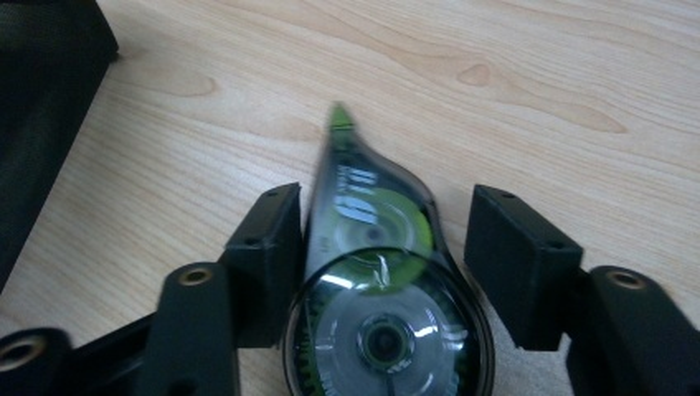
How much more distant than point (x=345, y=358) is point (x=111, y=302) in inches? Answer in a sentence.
Point (x=111, y=302) is 1.1 in farther back.
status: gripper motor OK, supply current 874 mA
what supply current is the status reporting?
874 mA
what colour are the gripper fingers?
black
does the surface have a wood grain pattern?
yes, it does
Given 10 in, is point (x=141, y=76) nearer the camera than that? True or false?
true
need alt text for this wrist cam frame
A gripper's two jaws sit either side of a clear and green correction tape dispenser on a wood-grain surface.
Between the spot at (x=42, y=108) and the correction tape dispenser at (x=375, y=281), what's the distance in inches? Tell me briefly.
Somewhere around 4.6 in.
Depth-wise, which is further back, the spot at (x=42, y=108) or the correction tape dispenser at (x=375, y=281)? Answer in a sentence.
The spot at (x=42, y=108) is more distant.
